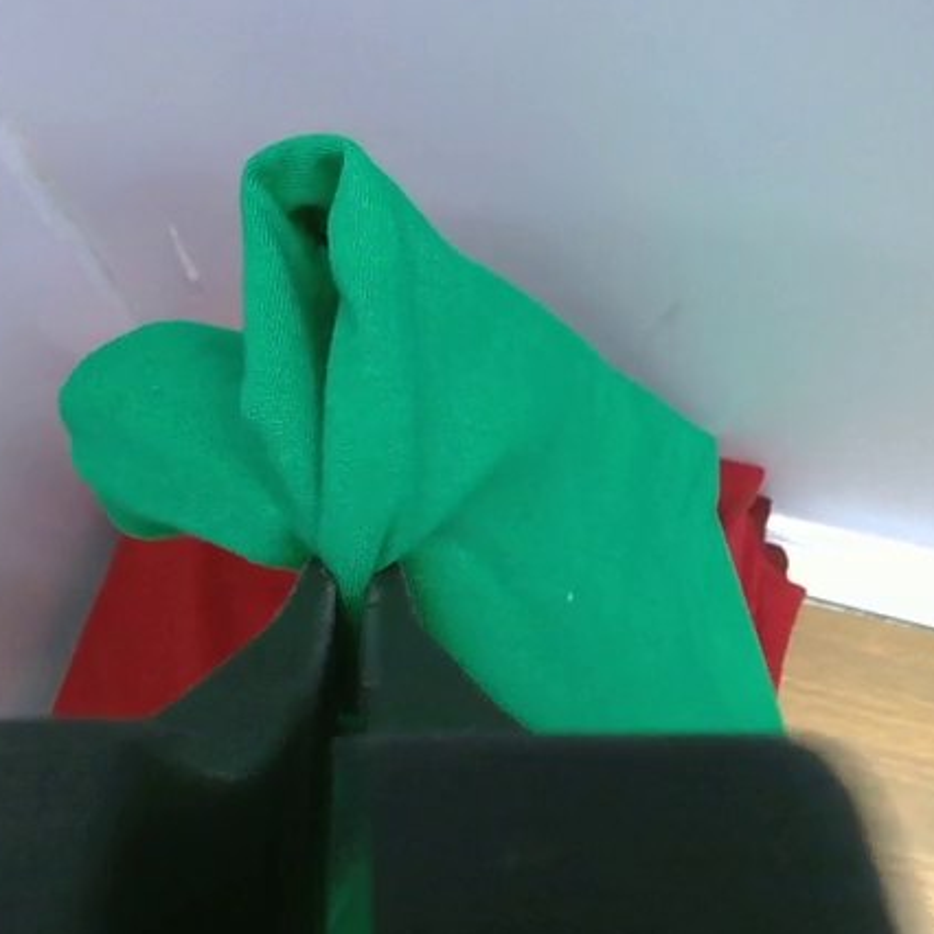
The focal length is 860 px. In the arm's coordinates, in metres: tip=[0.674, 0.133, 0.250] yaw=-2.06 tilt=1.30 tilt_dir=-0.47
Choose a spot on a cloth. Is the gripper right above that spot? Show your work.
Cloth: pixel (400, 411)
Where the gripper would land: (357, 574)
Error right in the picture ≈ 0.009 m
Error up in the picture ≈ 0.022 m
Picture right, in the arm's axes = (cos(yaw), sin(yaw)) = (cos(-2.06), sin(-2.06)) = (-0.470, -0.883)
Picture up, in the arm's axes = (-sin(yaw), cos(yaw)) = (0.883, -0.470)
Move = error right * picture right + error up * picture up = 0.009 * (-0.470, -0.883) + 0.022 * (0.883, -0.470) = (0.015, -0.018) m
Target = tip + move = (0.674, 0.133) + (0.015, -0.018) = (0.689, 0.115) m
Distance to move = sqrt(0.015^2 + (-0.018)^2) = 0.023 m
Lined up (within 0.02 m)? 0.023 >= 0.02, so no
